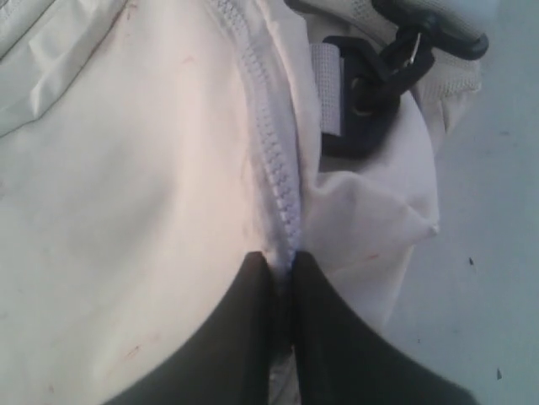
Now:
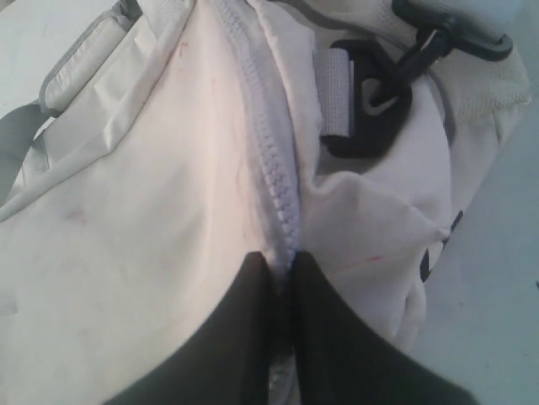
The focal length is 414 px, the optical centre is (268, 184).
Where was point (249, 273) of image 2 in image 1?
on the gripper
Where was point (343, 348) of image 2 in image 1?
on the gripper
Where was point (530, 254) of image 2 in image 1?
[467, 231]
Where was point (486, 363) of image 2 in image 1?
[418, 337]
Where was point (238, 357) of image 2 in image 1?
on the gripper
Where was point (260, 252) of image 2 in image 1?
moved
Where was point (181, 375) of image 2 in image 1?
on the gripper
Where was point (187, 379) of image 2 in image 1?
on the gripper
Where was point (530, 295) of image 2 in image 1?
[464, 271]
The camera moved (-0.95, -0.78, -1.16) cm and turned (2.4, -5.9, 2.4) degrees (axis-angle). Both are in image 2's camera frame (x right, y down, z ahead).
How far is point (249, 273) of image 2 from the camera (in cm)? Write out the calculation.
Match in image 1: it moves with the camera, so can't triangulate
Depth by eye ≈ 10.3 cm
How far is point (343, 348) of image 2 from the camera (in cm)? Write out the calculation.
Match in image 1: it moves with the camera, so can't triangulate
Depth by eye ≈ 7.1 cm
